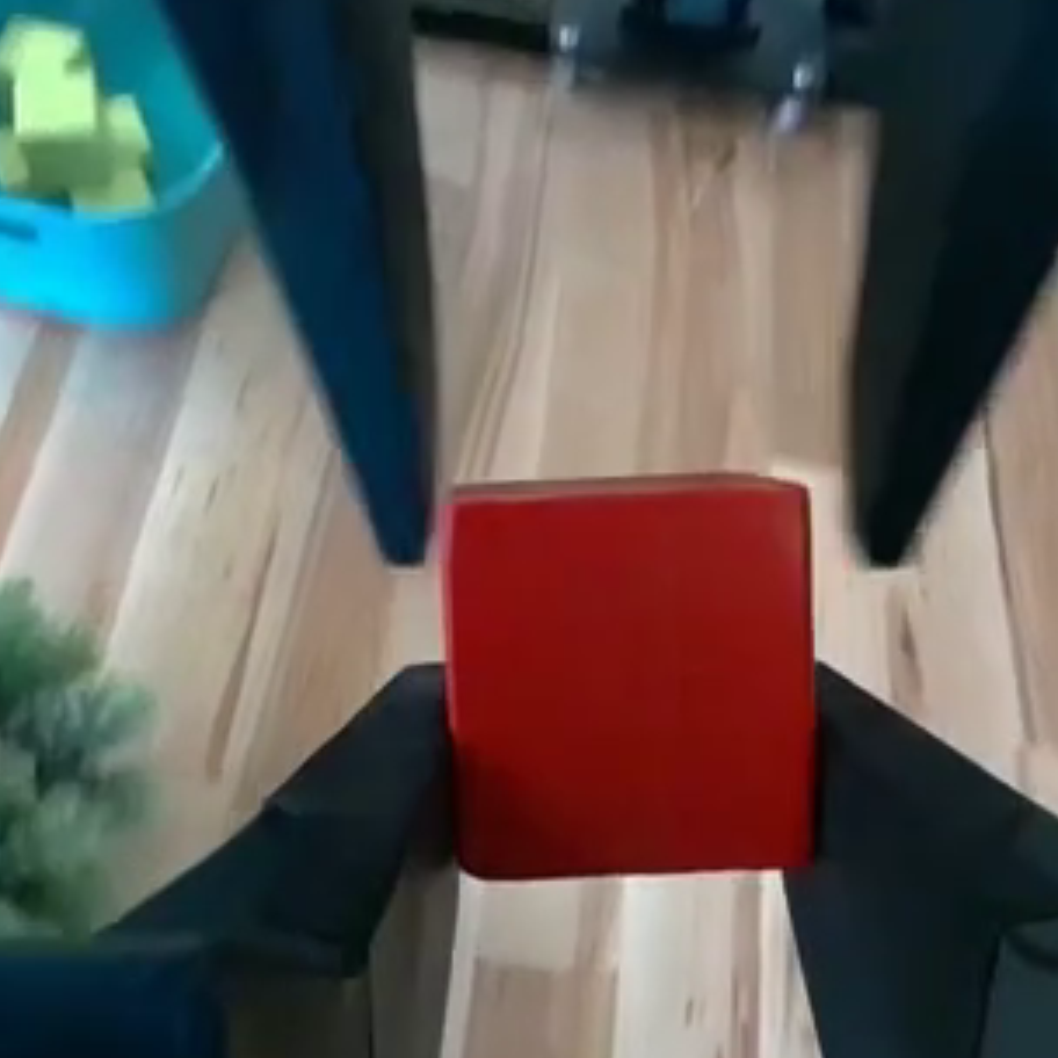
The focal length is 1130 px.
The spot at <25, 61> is 35 mm above the table.
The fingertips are 258 mm off the table.
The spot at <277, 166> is 296 mm above the table.
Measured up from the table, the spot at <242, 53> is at 303 mm.
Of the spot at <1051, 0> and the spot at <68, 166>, the spot at <1051, 0> is higher.
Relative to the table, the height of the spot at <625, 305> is 0 mm.
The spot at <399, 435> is 277 mm above the table.
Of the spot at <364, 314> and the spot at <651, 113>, the spot at <651, 113> is lower.
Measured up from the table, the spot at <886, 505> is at 278 mm.
